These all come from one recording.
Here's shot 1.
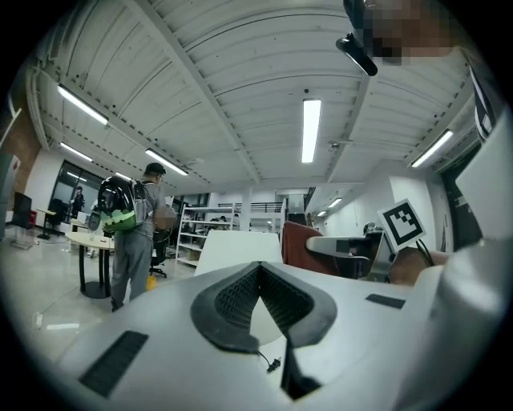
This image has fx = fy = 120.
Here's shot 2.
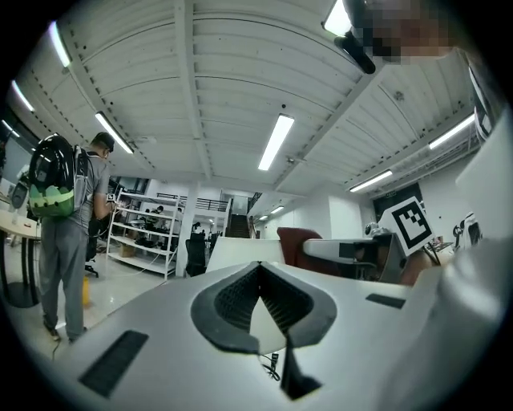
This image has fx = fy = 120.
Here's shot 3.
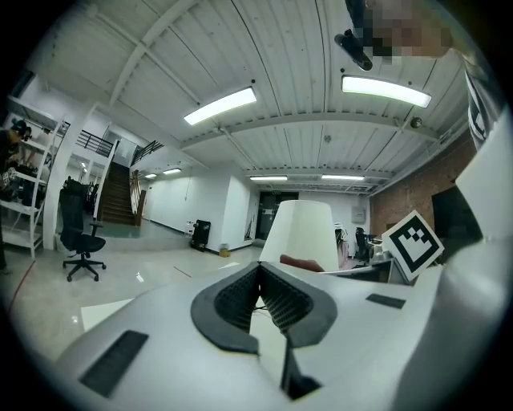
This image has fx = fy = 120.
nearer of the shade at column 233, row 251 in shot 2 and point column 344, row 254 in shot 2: Point column 344, row 254 in shot 2.
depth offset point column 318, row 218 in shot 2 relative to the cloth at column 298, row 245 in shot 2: 3.03 m.
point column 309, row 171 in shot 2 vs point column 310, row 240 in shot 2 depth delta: 2.67 m.
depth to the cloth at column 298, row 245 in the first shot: 0.21 m.
